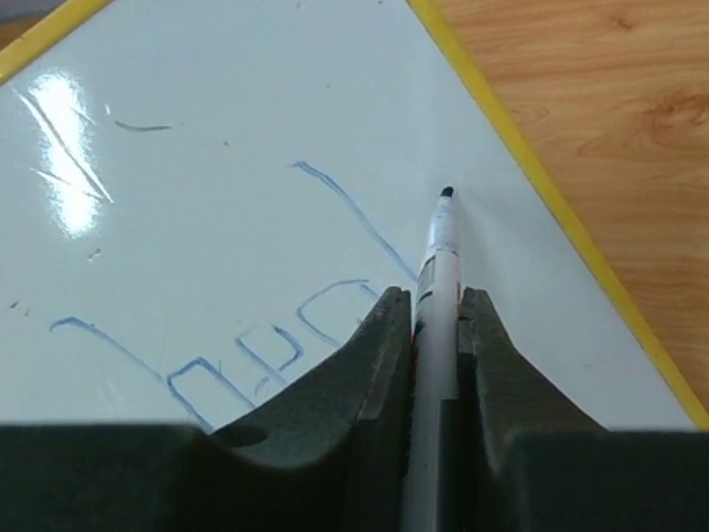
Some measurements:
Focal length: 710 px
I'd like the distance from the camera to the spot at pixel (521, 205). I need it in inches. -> Approx. 7.2 in
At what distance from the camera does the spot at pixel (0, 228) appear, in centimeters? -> Approx. 19.8 cm
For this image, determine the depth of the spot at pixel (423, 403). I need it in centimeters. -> Approx. 11.0 cm
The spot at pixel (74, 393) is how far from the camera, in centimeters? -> Approx. 21.4 cm
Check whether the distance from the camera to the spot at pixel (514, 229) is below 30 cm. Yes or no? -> Yes
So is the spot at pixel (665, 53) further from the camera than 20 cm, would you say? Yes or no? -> Yes
